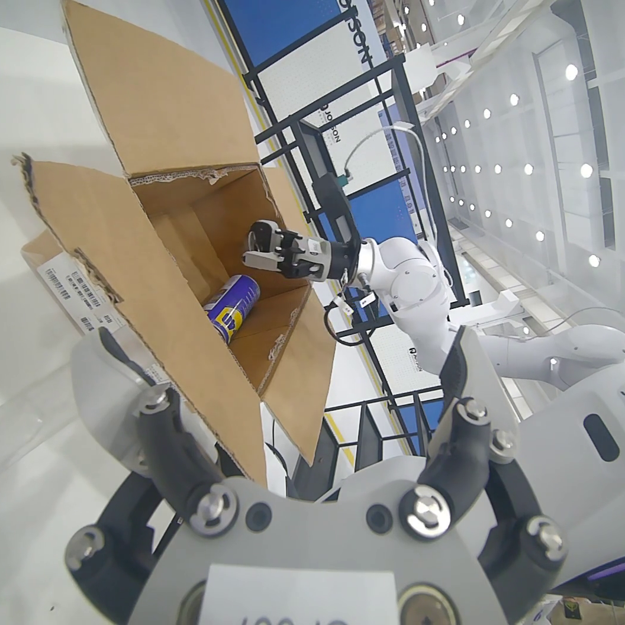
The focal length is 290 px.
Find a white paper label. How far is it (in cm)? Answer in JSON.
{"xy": [86, 302], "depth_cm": 27.1}
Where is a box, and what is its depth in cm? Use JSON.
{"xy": [149, 90], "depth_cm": 23.6}
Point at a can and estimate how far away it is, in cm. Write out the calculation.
Location: (228, 309)
Opposite edges: (215, 294), (246, 315)
Apparent span = sqrt((246 - 215)**2 + (315 - 294)**2) = 37 px
Actual span ~ 5.9 cm
Depth = focal length * actual span / apparent span = 290 * 5.9 / 37 = 46.2 cm
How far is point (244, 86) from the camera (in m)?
2.62
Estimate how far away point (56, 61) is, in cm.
32.8
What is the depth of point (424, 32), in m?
3.79
